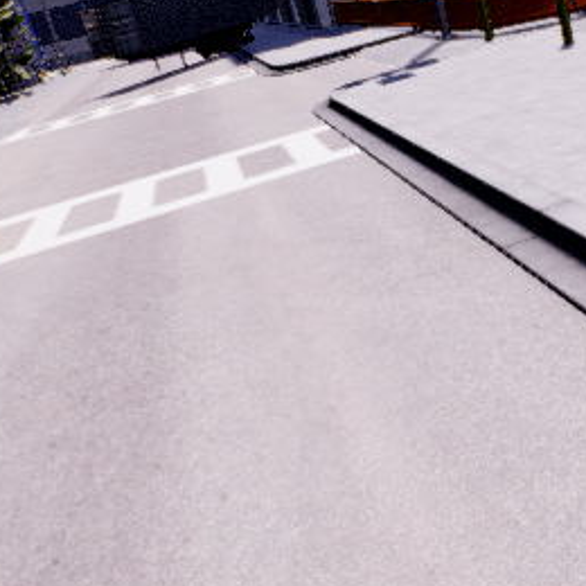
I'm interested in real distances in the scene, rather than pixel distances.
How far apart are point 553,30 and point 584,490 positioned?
15046 mm

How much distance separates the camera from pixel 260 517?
4.20m

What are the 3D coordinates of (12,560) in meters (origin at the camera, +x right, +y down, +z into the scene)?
(-1.49, 1.41, 4.60)

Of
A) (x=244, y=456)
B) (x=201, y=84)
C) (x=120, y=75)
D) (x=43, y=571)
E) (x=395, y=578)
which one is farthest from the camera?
(x=120, y=75)

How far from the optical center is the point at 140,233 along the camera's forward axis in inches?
394

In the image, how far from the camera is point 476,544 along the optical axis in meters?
3.51

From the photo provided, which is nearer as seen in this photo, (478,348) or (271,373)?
(478,348)

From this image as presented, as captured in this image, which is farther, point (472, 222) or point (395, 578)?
point (472, 222)

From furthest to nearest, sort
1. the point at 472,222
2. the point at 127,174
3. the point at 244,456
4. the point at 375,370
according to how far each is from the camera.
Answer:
1. the point at 127,174
2. the point at 472,222
3. the point at 375,370
4. the point at 244,456

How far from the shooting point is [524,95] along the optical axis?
10.0 meters

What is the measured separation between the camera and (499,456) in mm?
3961

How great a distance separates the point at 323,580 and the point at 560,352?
2038 mm

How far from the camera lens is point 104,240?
10.2m

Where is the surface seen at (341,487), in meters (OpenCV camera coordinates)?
(0.30, 1.02, 4.18)

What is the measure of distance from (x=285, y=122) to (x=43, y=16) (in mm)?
71273

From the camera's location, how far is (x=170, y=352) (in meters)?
6.39

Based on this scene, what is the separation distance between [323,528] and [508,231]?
11.3 feet

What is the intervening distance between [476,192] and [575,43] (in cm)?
731

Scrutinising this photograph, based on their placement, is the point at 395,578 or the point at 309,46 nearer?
the point at 395,578

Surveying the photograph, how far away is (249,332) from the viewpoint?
247 inches

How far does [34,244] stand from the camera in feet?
36.2

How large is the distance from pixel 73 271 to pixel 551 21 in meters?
14.1

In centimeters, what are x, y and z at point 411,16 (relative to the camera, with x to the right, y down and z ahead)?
(403, -942, 2304)
